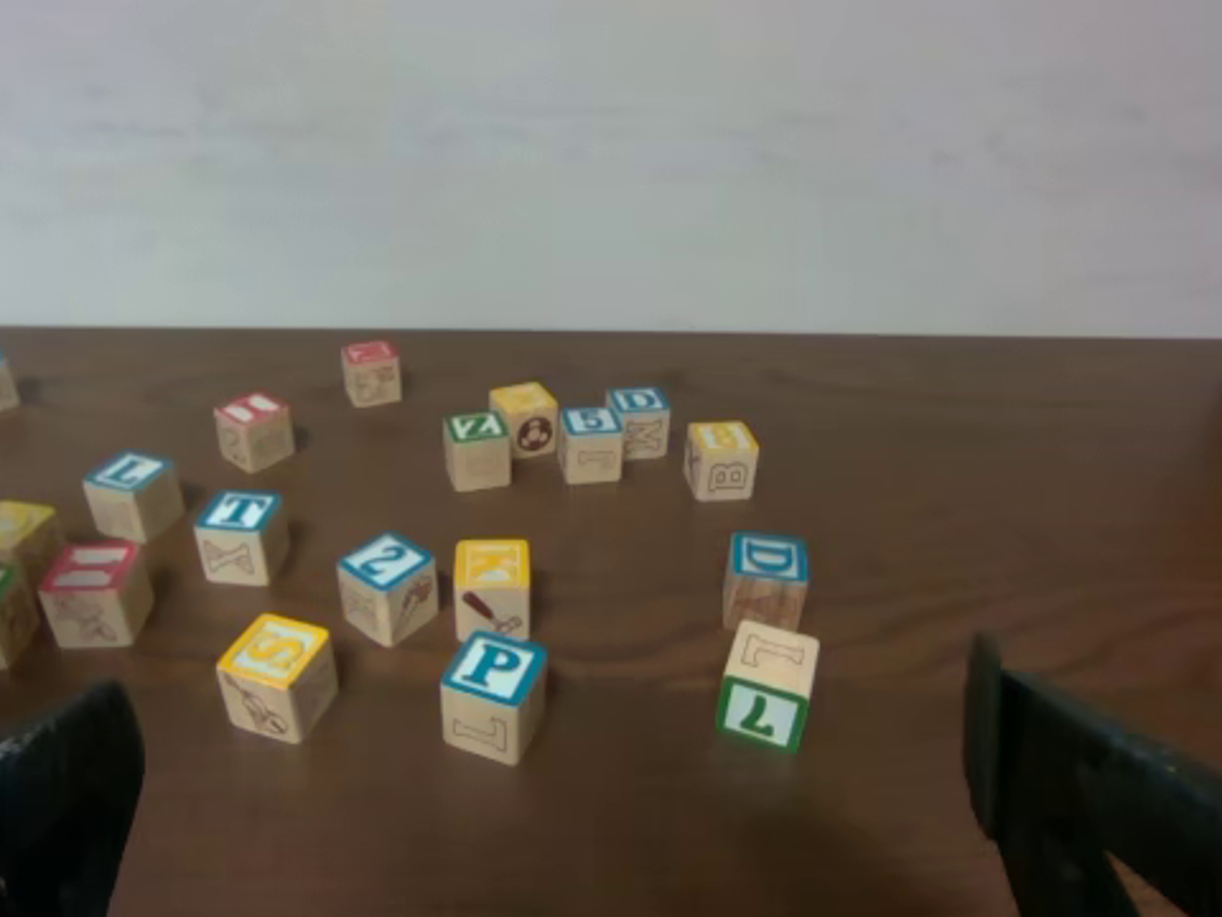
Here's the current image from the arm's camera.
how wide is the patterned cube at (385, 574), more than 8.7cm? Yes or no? No.
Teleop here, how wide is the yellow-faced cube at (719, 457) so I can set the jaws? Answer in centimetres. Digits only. 3.7
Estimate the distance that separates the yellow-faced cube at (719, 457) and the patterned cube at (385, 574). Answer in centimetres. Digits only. 18.6
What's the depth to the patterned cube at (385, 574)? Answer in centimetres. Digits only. 33.3
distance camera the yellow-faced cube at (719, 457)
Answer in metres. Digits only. 0.426
